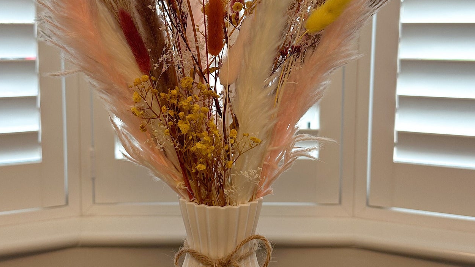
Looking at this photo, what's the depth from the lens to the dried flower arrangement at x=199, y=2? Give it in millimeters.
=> Around 618 millimeters
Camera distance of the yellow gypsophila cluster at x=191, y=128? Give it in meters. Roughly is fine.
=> Around 0.56 meters
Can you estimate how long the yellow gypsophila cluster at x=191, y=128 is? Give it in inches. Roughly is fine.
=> Around 4 inches
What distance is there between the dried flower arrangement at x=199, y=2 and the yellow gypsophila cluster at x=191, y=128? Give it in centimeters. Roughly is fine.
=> Around 12 centimeters
